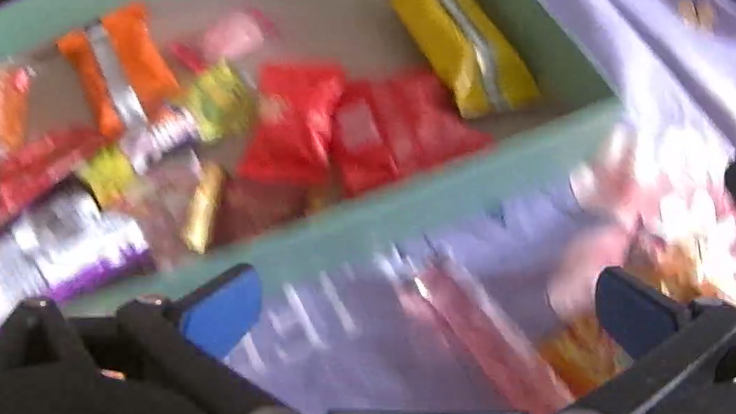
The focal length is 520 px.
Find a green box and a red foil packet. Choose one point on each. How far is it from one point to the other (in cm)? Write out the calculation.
Green box: at (356, 229), depth ≈ 22.0 cm
Red foil packet: at (289, 146), depth ≈ 26.6 cm
Gap across the image ≈ 5.4 cm
Depth gap = 26.6 − 22.0 = 4.6 cm
Total distance = √(gap across the image² + depth gap²) = √(5.4² + 4.6²) = 7.1 cm
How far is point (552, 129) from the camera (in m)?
0.24
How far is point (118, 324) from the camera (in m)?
0.08
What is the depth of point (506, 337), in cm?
22.0
